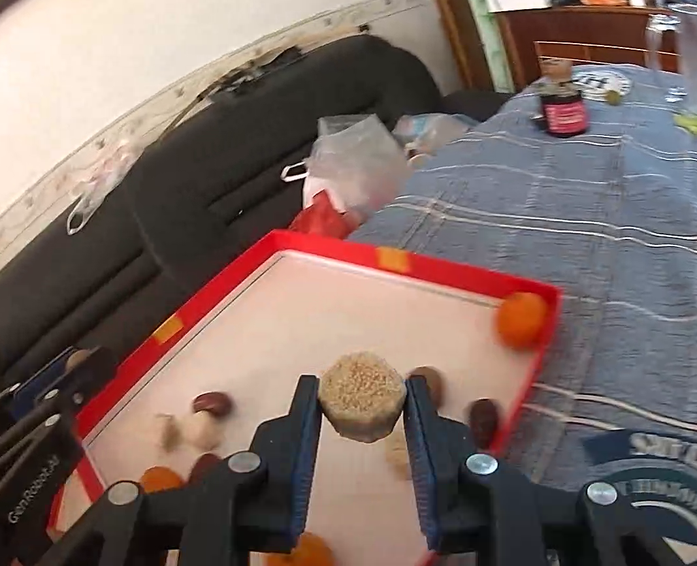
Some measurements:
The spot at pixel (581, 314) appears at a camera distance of 22.0 centimeters.
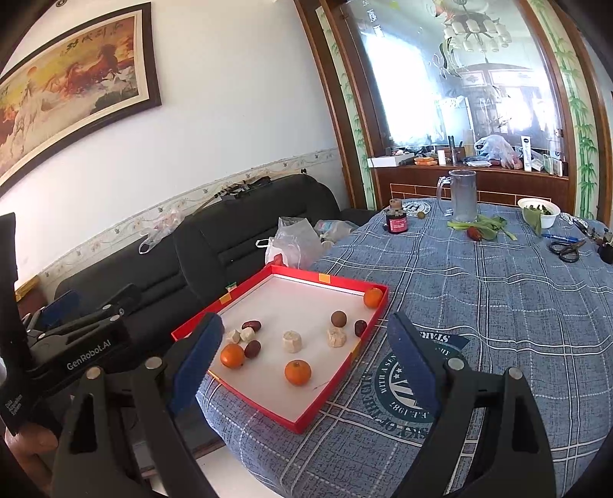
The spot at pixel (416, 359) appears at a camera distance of 7.8 centimeters.
